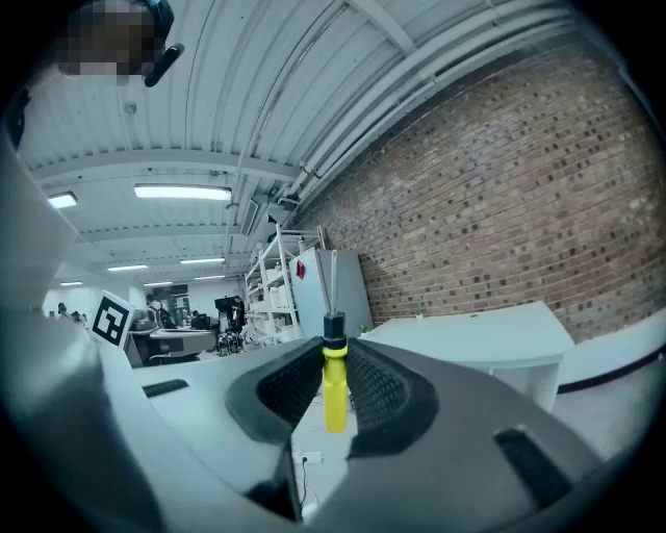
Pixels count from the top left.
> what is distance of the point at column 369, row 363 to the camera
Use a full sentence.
The distance from the camera to the point at column 369, row 363 is 8.1 centimetres.
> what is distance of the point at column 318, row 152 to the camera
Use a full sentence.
The distance from the camera to the point at column 318, row 152 is 140.4 centimetres.
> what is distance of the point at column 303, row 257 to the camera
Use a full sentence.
The distance from the camera to the point at column 303, row 257 is 138.9 centimetres.
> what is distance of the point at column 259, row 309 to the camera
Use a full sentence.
The distance from the camera to the point at column 259, row 309 is 292.0 centimetres.
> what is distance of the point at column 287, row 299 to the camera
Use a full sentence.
The distance from the camera to the point at column 287, row 299 is 167.9 centimetres.
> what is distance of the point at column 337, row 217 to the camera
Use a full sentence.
The distance from the camera to the point at column 337, row 217 is 190.1 centimetres.
